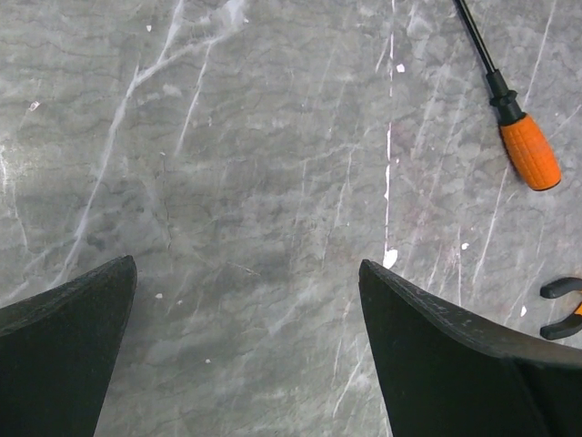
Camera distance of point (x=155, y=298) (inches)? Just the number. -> 7.3
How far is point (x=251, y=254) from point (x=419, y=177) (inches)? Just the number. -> 5.5
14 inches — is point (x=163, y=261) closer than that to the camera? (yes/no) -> Yes.
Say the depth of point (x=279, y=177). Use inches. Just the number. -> 8.6
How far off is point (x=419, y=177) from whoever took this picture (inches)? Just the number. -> 11.0
